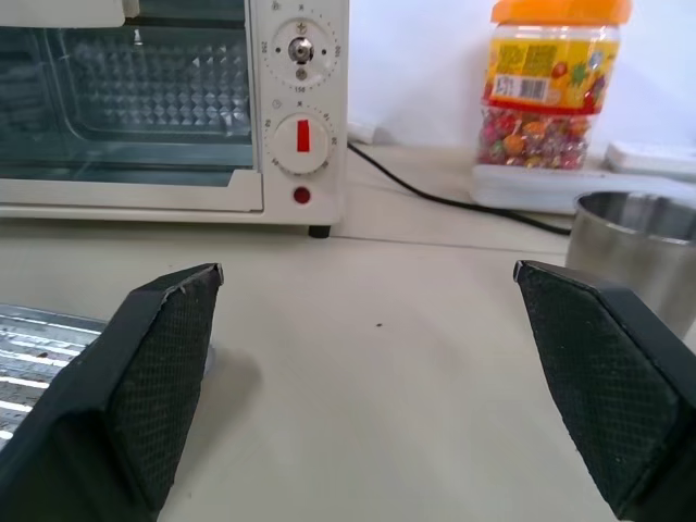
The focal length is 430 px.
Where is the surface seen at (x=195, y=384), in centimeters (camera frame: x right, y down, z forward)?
(-2.8, 2.4, 8.3)

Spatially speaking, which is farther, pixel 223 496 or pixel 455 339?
pixel 455 339

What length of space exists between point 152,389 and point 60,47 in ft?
1.585

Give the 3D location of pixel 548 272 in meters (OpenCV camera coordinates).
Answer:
(0.043, 0.002, 0.087)

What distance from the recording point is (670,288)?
171mm

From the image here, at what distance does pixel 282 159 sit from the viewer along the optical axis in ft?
0.943

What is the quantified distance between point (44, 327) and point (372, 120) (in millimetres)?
553

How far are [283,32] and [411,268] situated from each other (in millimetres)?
176

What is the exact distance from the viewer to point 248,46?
10.45 inches

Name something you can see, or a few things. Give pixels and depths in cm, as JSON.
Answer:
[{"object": "tray", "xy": [42, 347], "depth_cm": 20.0}, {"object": "cup", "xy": [636, 256], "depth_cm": 17.4}]

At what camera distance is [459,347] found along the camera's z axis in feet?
0.722

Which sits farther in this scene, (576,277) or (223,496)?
(223,496)

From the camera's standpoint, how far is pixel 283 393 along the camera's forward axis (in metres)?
0.190

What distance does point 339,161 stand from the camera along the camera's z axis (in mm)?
299

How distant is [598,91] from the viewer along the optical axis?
48.1cm

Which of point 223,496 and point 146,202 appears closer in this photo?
point 223,496

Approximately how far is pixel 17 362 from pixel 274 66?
216 mm

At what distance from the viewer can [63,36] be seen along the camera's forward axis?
41.1cm
